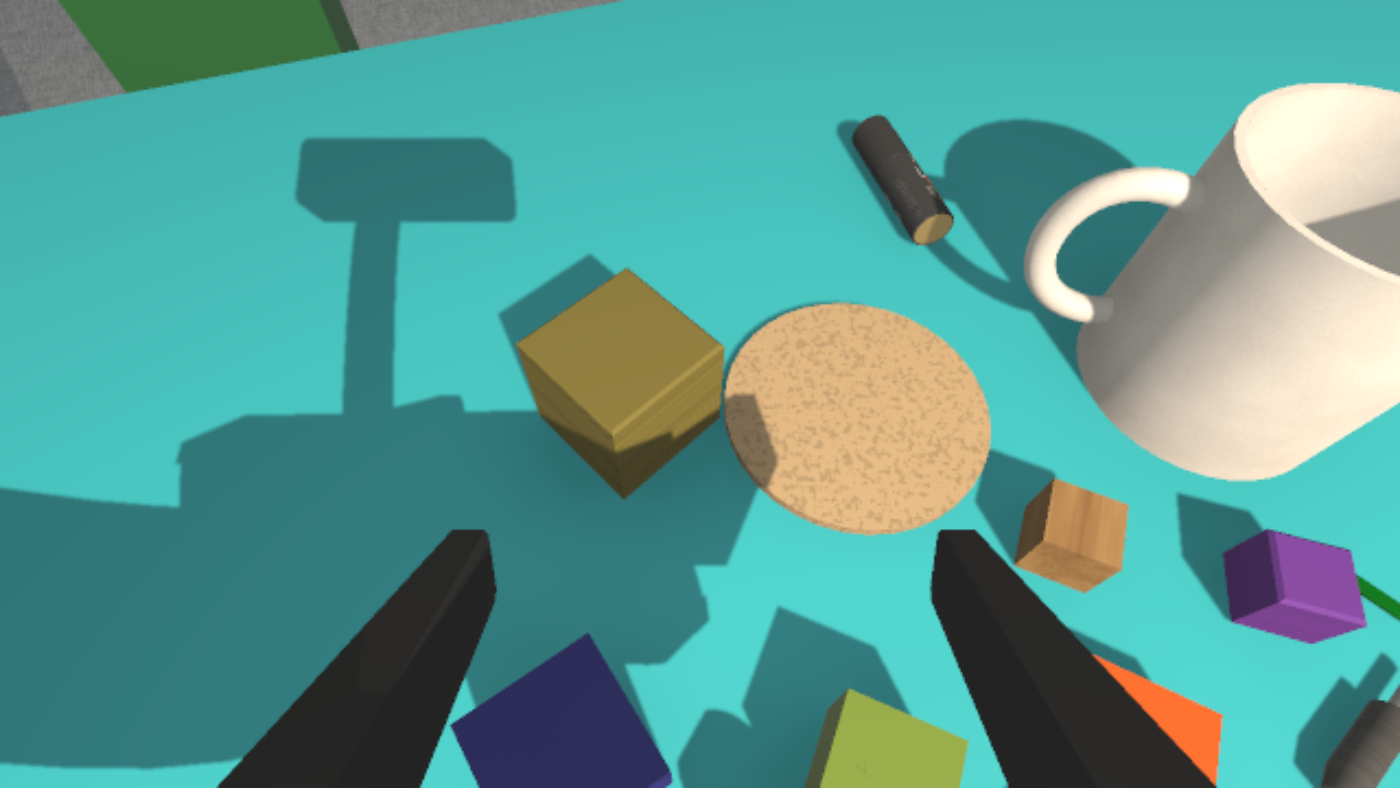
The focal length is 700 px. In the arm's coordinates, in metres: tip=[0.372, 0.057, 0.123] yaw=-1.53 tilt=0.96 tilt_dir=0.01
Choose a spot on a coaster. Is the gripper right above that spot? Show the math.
Coaster: at (856, 419)
Going straight down, the gripper lands at: (703, 646)
Offset right in the picture ≈ 0.053 m
Offset up in the picture ≈ 0.077 m
Picture right, in the arm's axes = (cos(yaw), sin(yaw)) = (cos(-1.53), sin(-1.53)) = (0.041, -0.999)
Picture up, in the arm's axes = (-sin(yaw), cos(yaw)) = (0.999, 0.041)
Move = offset right * picture right + offset up * picture up = 0.053 * (0.041, -0.999) + 0.077 * (0.999, 0.041) = (0.079, -0.050) m
Target = tip + move = (0.372, 0.057) + (0.079, -0.050) = (0.451, 0.007) m
Length of the move = sqrt(0.079^2 + (-0.050)^2) = 0.093 m
Lined up (within 0.02 m)? 0.093 >= 0.02, so no
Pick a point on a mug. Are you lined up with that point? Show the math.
Mug: at (1247, 287)
Going straight down, the gripper lands at: (703, 646)
Offset right in the picture ≈ 0.146 m
Offset up in the picture ≈ 0.079 m
Picture right, in the arm's axes = (cos(yaw), sin(yaw)) = (cos(-1.53), sin(-1.53)) = (0.041, -0.999)
Picture up, in the arm's axes = (-sin(yaw), cos(yaw)) = (0.999, 0.041)
Move = offset right * picture right + offset up * picture up = 0.146 * (0.041, -0.999) + 0.079 * (0.999, 0.041) = (0.085, -0.143) m
Target = tip + move = (0.372, 0.057) + (0.085, -0.143) = (0.457, -0.086) m
Length of the move = sqrt(0.085^2 + (-0.143)^2) = 0.166 m
Lined up (within 0.02 m)? 0.166 >= 0.02, so no
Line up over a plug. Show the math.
Plug: at (1366, 747)
Going straight down, the gripper lands at: (703, 646)
Offset right in the picture ≈ 0.176 m
Offset up in the picture ≈ -0.026 m
Picture right, in the arm's axes = (cos(yaw), sin(yaw)) = (cos(-1.53), sin(-1.53)) = (0.041, -0.999)
Picture up, in the arm's axes = (-sin(yaw), cos(yaw)) = (0.999, 0.041)
Move = offset right * picture right + offset up * picture up = 0.176 * (0.041, -0.999) + (-0.026) * (0.999, 0.041) = (-0.019, -0.177) m
Target = tip + move = (0.372, 0.057) + (-0.019, -0.177) = (0.353, -0.120) m
Length of the move = sqrt((-0.019)^2 + (-0.177)^2) = 0.178 m
Lined up before moving (within 0.02 m)? 0.178 >= 0.02, so no
